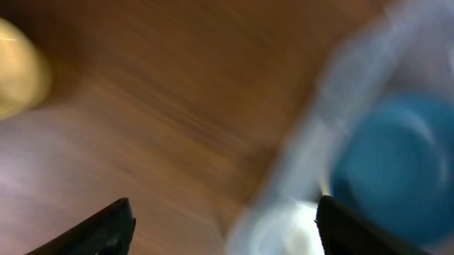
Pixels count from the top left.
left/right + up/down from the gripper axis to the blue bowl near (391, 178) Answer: right: 24.3cm / down: 14.2cm
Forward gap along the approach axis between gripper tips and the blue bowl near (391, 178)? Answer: 19.9cm
